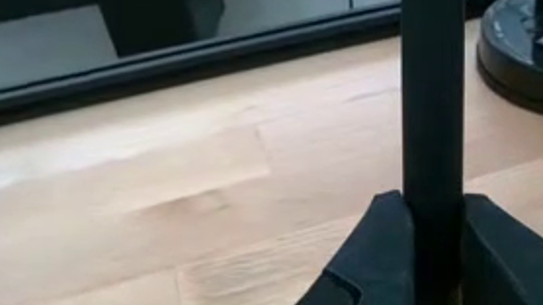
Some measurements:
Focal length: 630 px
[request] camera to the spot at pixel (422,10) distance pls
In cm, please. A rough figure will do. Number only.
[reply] 9
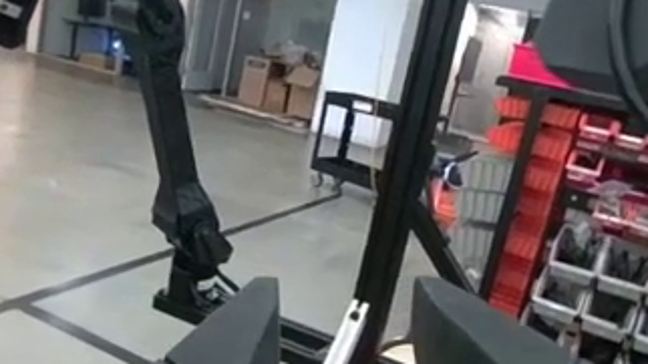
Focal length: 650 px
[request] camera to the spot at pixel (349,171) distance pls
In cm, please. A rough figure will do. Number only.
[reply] 512
